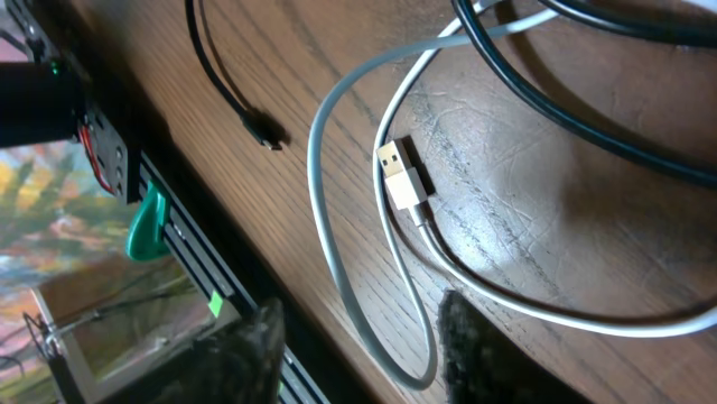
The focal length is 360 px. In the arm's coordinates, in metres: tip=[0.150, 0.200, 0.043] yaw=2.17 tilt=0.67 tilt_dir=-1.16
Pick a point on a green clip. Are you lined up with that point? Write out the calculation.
Green clip: at (146, 248)
Going straight down, the gripper lands at: (451, 254)
Gap right in the image ≈ -0.237 m
Gap up in the image ≈ -0.060 m
Image right, in the arm's axes = (cos(yaw), sin(yaw)) = (cos(2.17), sin(2.17)) = (-0.564, 0.826)
Image up, in the arm's axes = (-sin(yaw), cos(yaw)) = (-0.826, -0.564)
Move = gap right × image right + gap up × image up = -0.237 × (-0.564, 0.826) + (-0.060) × (-0.826, -0.564) = (0.183, -0.162) m
Goal = tip + move = (0.150, 0.200) + (0.183, -0.162) = (0.333, 0.038) m
Distance to move = √(0.183² + (-0.162)²) = 0.244 m
Lined up (within 0.02 m)? 0.244 ≥ 0.02, so no
